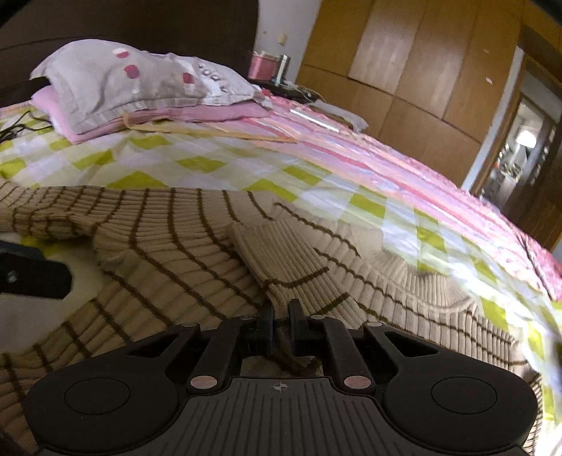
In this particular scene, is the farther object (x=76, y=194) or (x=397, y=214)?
(x=397, y=214)

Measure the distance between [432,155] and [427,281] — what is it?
2077 millimetres

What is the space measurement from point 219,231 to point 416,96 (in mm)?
2174

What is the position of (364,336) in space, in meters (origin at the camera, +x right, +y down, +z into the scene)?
(0.029, 0.033, 0.083)

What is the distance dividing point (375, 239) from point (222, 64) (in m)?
1.227

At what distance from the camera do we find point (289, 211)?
0.873 feet

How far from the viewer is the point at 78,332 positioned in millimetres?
117

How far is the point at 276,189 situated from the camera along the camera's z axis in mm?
331

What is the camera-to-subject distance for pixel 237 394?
5.1 centimetres

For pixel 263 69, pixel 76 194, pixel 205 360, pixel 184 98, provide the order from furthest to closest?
pixel 263 69 → pixel 184 98 → pixel 76 194 → pixel 205 360

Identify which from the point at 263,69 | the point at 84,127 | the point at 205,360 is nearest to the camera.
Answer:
the point at 205,360

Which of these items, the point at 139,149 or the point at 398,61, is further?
the point at 398,61

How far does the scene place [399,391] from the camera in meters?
0.049

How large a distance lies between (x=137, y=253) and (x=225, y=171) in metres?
0.202

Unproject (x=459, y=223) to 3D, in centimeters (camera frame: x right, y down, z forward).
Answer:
(41.3, -4.2, 50.5)

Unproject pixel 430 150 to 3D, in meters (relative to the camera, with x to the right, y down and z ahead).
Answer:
(1.231, -0.756, 1.818)

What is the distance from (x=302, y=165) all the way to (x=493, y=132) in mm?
2406

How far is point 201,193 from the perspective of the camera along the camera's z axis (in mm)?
249

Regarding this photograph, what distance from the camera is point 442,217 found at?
484mm

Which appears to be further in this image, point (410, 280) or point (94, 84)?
point (94, 84)

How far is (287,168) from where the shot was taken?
41.0cm

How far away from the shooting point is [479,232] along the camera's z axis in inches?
20.76

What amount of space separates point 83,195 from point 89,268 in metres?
0.093
